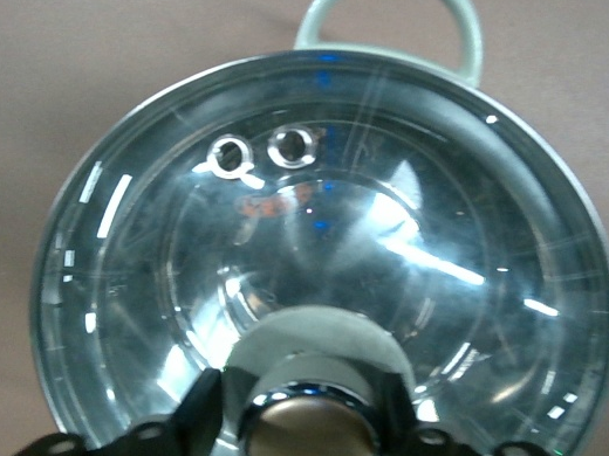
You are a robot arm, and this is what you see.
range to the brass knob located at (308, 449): 0.13 m
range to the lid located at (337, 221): 0.21 m
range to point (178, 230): 0.20 m
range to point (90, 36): 0.29 m
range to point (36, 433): 0.37 m
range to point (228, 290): 0.22 m
